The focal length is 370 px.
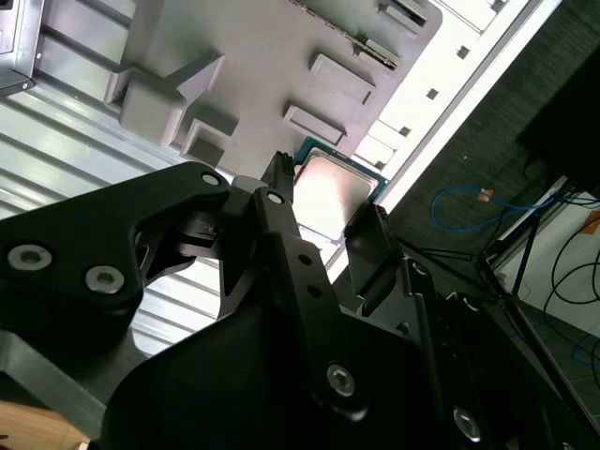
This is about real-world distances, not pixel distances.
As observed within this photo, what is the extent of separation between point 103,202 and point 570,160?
1266 mm

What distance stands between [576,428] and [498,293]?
1.21 metres

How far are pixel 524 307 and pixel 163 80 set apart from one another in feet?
5.50

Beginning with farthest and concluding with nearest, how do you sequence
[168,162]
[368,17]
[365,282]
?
[168,162] → [368,17] → [365,282]

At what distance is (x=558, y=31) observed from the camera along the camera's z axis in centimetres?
103.7

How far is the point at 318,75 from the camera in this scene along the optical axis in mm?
307

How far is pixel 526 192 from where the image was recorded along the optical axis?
131.0 centimetres

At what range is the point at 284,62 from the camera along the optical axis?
311 millimetres

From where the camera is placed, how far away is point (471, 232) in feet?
4.61

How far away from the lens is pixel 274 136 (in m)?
0.34

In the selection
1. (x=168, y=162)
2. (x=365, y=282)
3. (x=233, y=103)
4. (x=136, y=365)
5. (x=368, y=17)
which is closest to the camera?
(x=136, y=365)

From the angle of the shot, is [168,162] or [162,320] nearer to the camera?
[168,162]

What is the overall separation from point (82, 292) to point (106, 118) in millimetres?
338

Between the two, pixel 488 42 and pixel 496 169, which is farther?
pixel 496 169

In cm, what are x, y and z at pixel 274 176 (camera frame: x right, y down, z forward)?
(-0.9, -1.7, 14.0)

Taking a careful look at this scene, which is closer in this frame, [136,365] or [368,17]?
[136,365]

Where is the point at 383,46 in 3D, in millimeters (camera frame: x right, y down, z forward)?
(70, -145, 303)

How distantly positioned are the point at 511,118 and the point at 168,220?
52.52 inches

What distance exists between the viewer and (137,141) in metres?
0.36

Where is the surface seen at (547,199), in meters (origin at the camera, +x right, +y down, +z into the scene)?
(0.705, -0.067, 1.044)

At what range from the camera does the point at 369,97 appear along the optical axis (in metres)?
0.31

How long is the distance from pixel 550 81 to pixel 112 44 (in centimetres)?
124.7

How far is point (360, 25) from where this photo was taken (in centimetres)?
29.5
